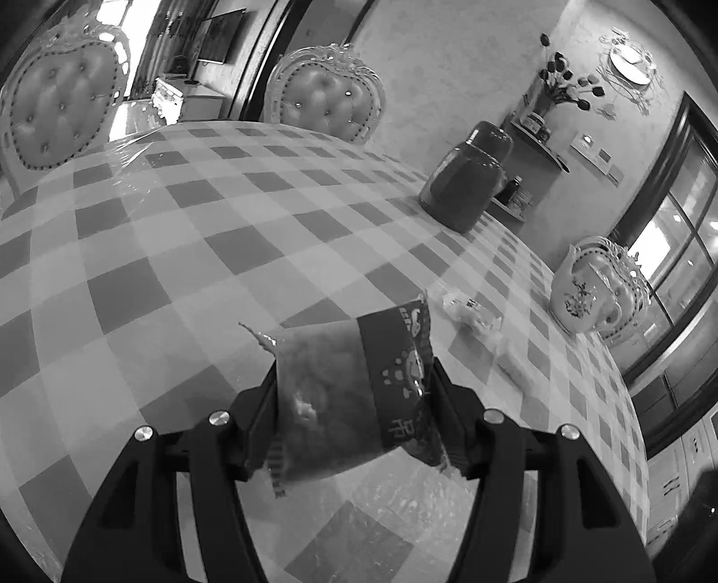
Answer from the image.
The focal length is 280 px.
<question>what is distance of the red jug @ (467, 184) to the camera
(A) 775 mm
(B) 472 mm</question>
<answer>(B)</answer>
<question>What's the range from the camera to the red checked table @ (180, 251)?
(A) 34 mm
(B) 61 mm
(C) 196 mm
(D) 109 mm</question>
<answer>(C)</answer>
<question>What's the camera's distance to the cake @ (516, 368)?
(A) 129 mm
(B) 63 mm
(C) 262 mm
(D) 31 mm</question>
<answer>(C)</answer>
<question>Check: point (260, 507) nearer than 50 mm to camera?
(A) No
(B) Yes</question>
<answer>(A)</answer>
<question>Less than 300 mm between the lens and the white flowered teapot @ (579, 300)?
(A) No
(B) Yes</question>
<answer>(A)</answer>
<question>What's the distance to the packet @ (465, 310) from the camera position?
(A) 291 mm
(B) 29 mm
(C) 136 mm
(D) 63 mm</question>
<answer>(A)</answer>
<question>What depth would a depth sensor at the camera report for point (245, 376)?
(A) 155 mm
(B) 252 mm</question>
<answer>(A)</answer>
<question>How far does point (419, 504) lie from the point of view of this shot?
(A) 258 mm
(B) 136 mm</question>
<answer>(B)</answer>
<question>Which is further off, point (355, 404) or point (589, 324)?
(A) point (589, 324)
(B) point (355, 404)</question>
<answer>(A)</answer>
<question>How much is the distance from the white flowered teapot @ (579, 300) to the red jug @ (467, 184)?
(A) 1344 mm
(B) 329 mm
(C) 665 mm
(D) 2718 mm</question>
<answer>(B)</answer>
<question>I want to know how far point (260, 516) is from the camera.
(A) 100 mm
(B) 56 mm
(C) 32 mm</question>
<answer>(A)</answer>
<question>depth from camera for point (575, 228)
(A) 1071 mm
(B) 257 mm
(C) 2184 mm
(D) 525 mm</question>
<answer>(A)</answer>
